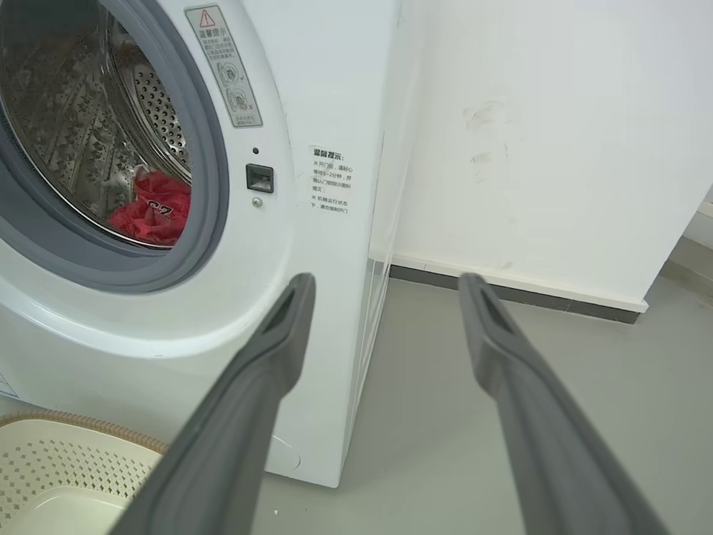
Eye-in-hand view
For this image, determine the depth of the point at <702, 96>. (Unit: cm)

64.1 cm

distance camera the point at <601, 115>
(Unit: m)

0.704 m

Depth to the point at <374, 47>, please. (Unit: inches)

8.7 in

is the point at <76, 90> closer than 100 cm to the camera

Yes

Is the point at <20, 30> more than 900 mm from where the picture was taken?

No

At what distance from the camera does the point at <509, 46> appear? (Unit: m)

0.684 m

